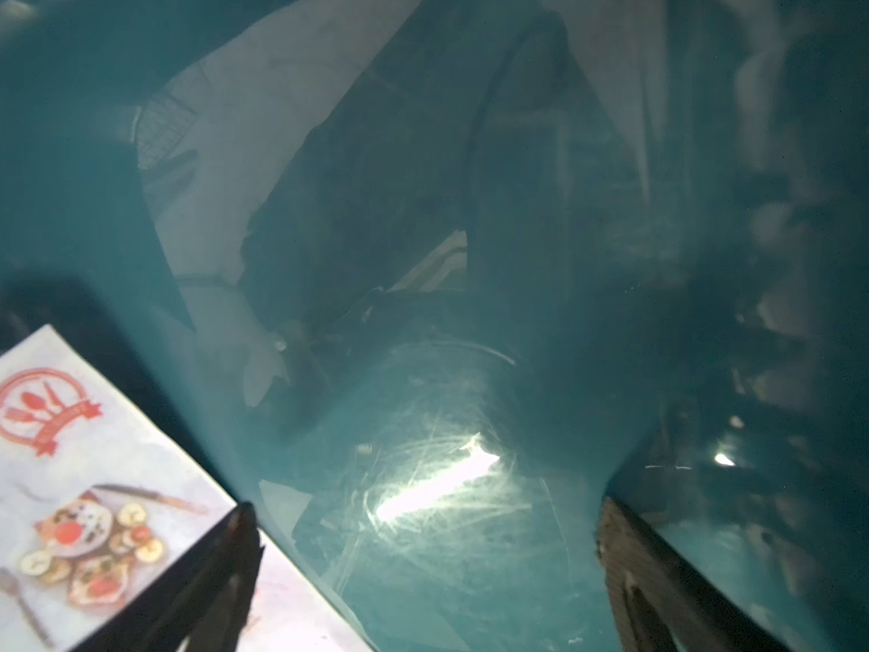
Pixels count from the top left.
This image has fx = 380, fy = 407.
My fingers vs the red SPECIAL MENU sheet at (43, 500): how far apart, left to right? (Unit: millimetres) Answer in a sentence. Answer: Centering the tool tip on the red SPECIAL MENU sheet at (43, 500) calls for a sideways translation of 98 mm to the left.
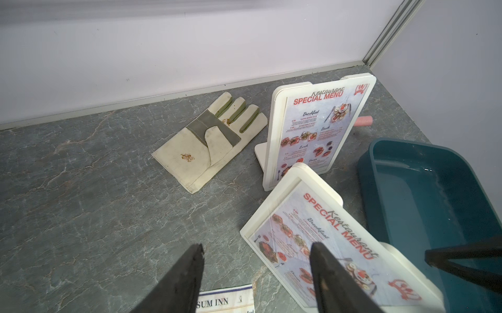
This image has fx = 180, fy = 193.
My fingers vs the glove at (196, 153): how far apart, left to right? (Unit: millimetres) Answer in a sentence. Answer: Centering the tool tip on the glove at (196, 153) calls for a sideways translation of 128 mm to the left.
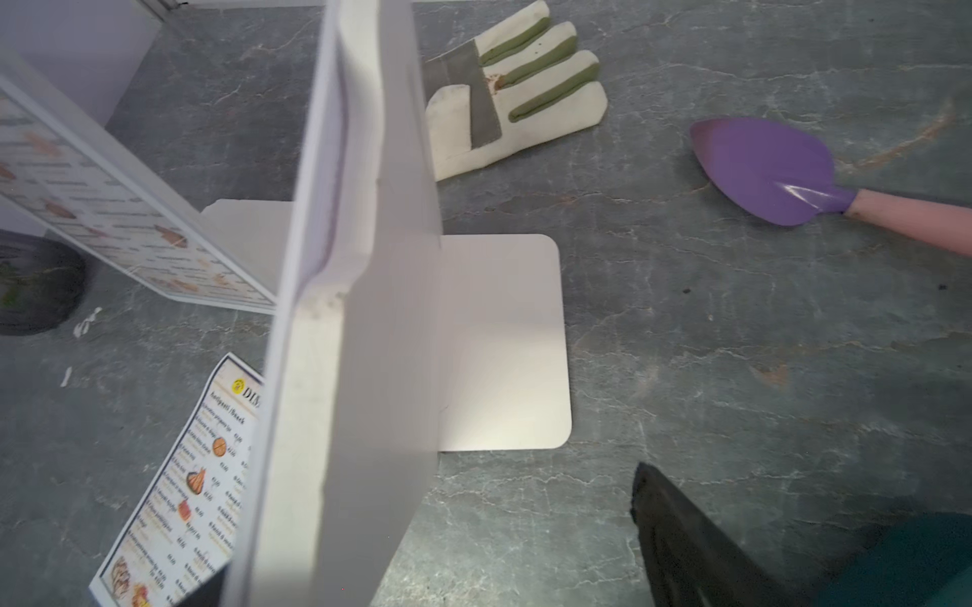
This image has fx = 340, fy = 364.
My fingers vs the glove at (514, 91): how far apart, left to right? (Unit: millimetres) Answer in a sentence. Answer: Centering the tool tip on the glove at (514, 91) calls for a sideways translation of 21 mm to the right.
